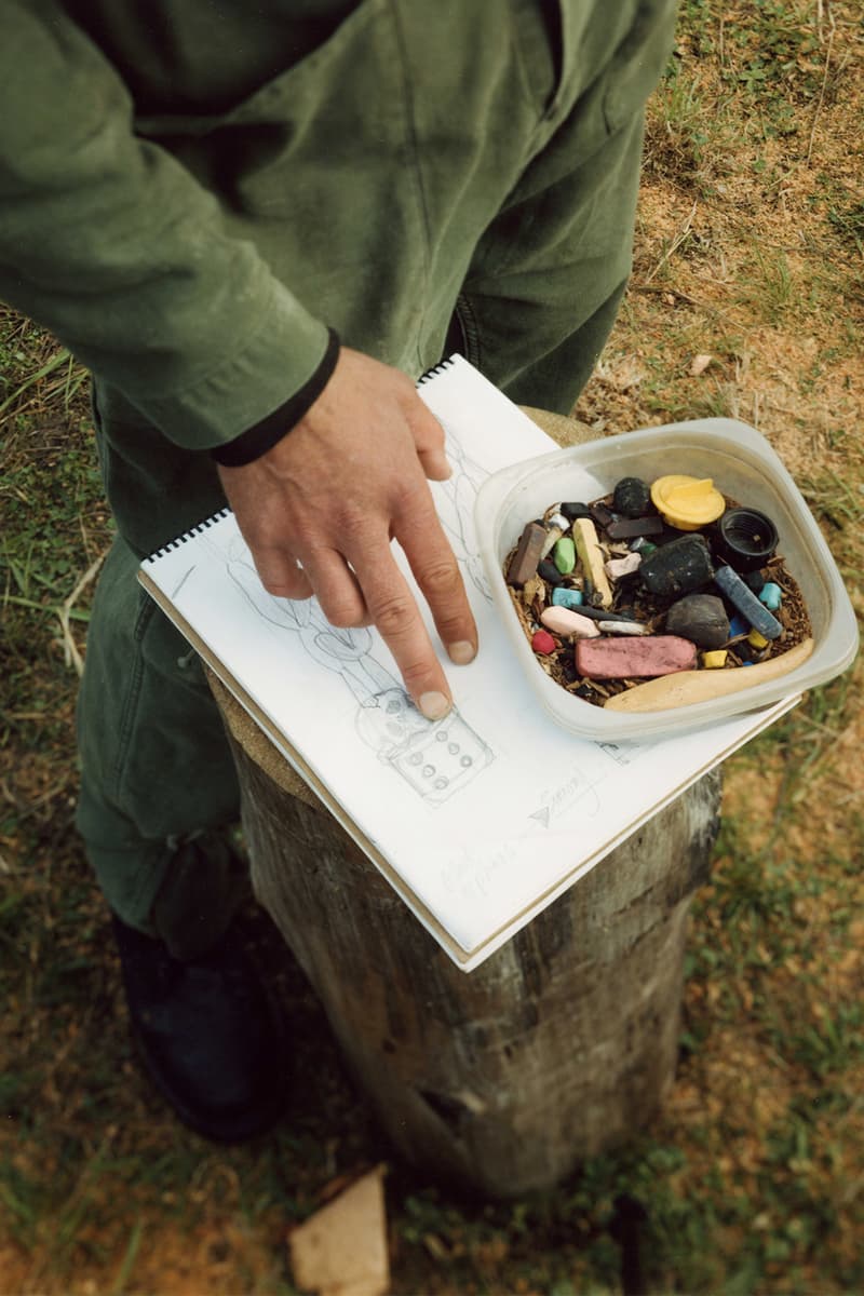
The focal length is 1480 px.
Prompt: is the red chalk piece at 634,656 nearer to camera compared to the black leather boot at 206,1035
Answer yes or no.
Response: Yes

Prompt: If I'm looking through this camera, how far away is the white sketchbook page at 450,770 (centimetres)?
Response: 75.6 centimetres

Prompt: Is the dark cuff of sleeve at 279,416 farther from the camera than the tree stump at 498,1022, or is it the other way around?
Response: The tree stump

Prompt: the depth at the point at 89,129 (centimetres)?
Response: 62.8 centimetres

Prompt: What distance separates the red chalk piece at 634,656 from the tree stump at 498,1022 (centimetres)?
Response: 30.0 centimetres

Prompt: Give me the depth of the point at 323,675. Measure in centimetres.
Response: 78.5 centimetres

